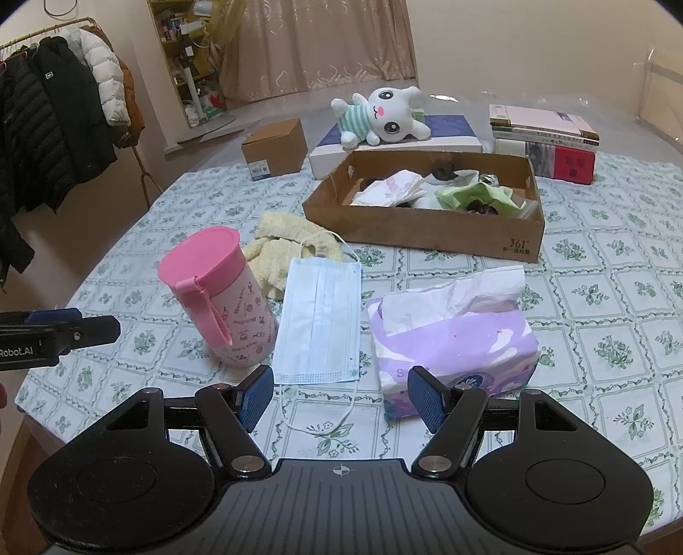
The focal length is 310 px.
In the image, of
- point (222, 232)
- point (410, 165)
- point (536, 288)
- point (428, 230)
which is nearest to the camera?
point (222, 232)

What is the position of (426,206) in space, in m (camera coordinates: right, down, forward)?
(0.124, -0.128, 0.439)

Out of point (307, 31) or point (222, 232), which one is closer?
point (222, 232)

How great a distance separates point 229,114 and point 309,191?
5.800 feet

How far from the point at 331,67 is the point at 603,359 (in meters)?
2.224

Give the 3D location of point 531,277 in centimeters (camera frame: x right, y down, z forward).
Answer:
(23.9, -2.3, 34.9)

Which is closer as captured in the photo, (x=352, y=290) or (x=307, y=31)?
(x=352, y=290)

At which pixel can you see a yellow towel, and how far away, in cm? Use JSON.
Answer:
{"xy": [282, 248], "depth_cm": 44.7}

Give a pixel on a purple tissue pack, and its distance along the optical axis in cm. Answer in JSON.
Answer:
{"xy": [453, 337], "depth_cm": 23.4}

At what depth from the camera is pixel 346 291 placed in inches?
15.67

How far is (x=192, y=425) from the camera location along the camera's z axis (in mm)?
83

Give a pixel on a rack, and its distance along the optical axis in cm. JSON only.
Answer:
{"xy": [143, 170], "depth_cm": 145.4}

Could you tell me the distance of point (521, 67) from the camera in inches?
38.29

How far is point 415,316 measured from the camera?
10.06 inches

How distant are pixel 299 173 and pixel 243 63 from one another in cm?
183.9

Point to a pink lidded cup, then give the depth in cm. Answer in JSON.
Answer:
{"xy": [222, 295], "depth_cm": 28.3}

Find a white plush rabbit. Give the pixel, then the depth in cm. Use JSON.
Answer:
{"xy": [380, 113], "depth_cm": 55.0}

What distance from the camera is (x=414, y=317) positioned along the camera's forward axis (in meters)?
0.255

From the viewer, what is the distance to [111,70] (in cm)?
75.0

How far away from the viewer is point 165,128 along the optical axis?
1.525 m

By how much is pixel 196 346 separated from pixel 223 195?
0.458 meters

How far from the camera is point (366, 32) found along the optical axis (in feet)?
5.021

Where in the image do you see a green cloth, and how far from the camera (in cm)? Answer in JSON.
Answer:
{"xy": [474, 194], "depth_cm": 40.1}
